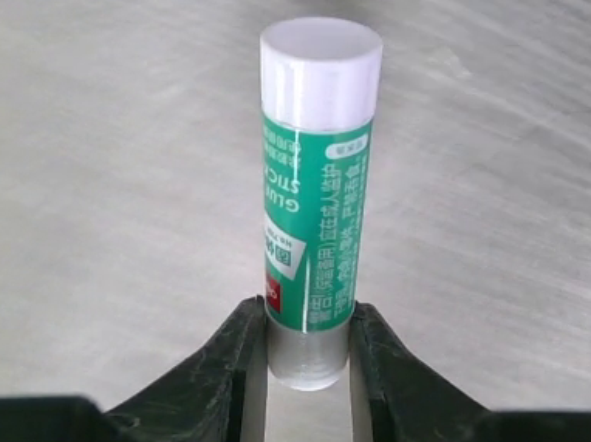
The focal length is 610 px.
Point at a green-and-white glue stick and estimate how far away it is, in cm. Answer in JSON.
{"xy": [322, 64], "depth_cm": 9.2}
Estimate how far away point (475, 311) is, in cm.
22.1
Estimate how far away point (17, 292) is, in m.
0.213
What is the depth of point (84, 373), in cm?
23.4
